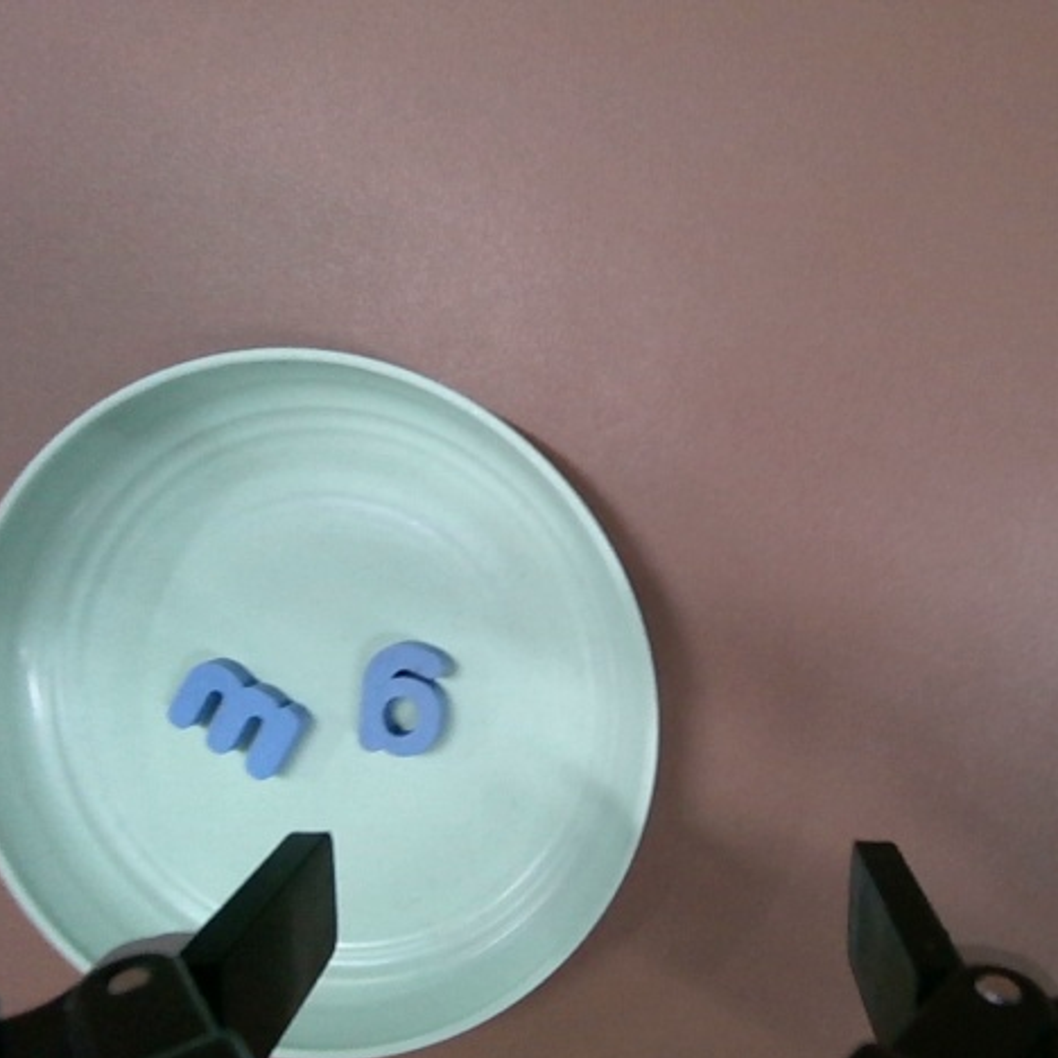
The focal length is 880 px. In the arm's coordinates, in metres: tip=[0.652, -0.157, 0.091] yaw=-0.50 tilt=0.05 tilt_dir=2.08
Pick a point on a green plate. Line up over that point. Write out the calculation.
Green plate: pixel (484, 498)
Where the gripper would land: (622, 763)
Offset right in the picture ≈ -0.038 m
Offset up in the picture ≈ 0.072 m
Picture right, in the arm's axes = (cos(yaw), sin(yaw)) = (cos(-0.50), sin(-0.50)) = (0.878, -0.479)
Picture up, in the arm's axes = (-sin(yaw), cos(yaw)) = (0.479, 0.878)
Move = offset right * picture right + offset up * picture up = -0.038 * (0.878, -0.479) + 0.072 * (0.479, 0.878) = (0.001, 0.081) m
Goal = tip + move = (0.652, -0.157) + (0.001, 0.081) = (0.653, -0.076) m
Length of the move = sqrt(0.001^2 + 0.081^2) = 0.081 m
Lined up to begin with (within 0.02 m)? 0.081 >= 0.02, so no
